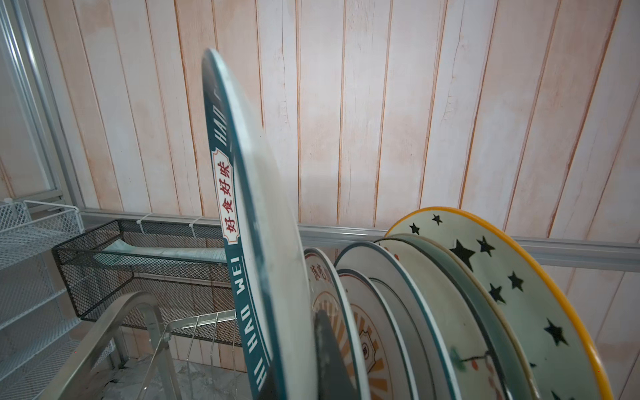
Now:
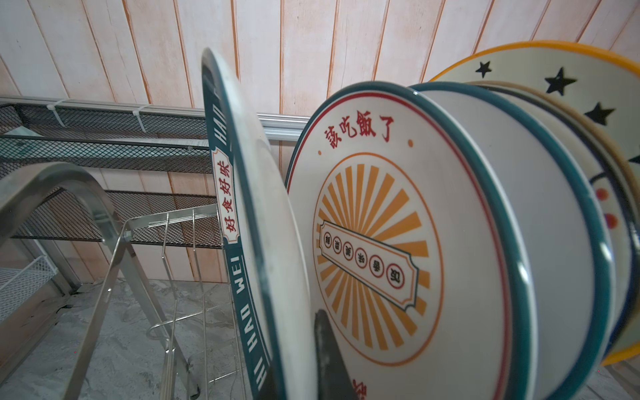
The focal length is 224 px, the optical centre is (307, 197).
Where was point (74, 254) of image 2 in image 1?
[130, 330]
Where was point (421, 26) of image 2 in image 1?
[411, 153]
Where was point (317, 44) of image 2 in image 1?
[326, 170]
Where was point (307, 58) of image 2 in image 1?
[319, 180]
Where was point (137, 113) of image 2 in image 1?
[192, 225]
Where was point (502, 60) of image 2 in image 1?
[447, 217]
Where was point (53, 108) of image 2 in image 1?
[140, 222]
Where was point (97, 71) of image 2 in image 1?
[172, 194]
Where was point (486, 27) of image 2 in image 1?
[472, 151]
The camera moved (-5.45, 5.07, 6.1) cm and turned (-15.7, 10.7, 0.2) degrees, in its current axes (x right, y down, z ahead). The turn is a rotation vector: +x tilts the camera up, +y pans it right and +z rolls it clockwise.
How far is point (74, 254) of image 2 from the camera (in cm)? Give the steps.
Same point in image 1: (130, 330)
Lens distortion: small, but non-square pixels can throw off triangulation
Depth by eye ≈ 50.8 cm
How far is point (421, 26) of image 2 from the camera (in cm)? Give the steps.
Same point in image 1: (411, 153)
Lens distortion: small, but non-square pixels can throw off triangulation
Depth by eye ≈ 31.9 cm
